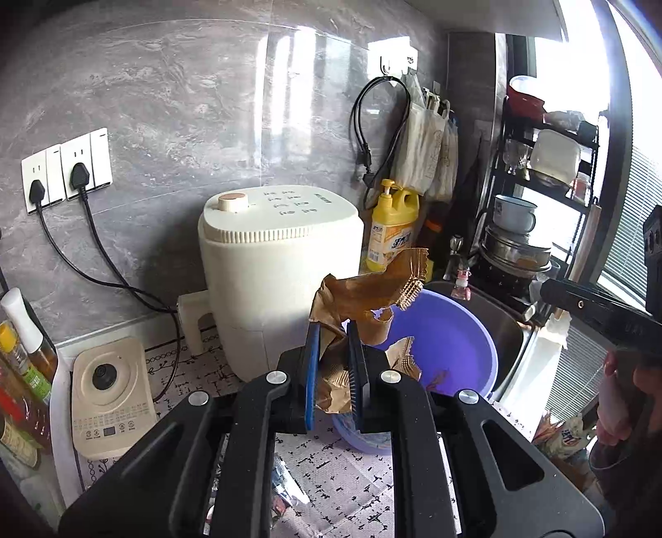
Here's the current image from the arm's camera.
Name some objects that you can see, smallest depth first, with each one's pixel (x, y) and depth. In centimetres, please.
- white air fryer: [267, 252], 24.0 cm
- purple plastic basin: [453, 351], 29.7 cm
- black dish rack: [524, 130], 48.2 cm
- kitchen sink: [511, 337], 49.5 cm
- stainless steel pot: [526, 255], 50.7 cm
- stainless steel pot: [514, 271], 53.9 cm
- white plastic bag: [415, 166], 56.3 cm
- yellow detergent bottle: [394, 215], 58.5 cm
- white plastic bag: [442, 188], 64.1 cm

